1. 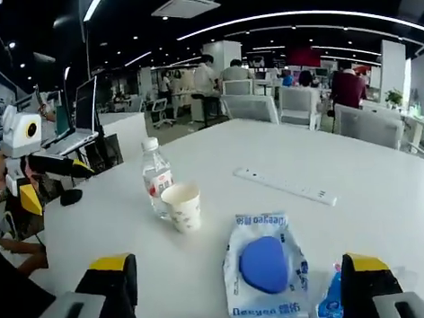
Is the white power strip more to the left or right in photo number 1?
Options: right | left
right
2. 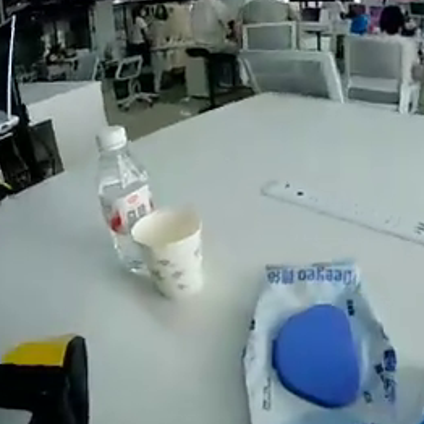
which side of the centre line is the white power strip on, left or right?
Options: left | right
right
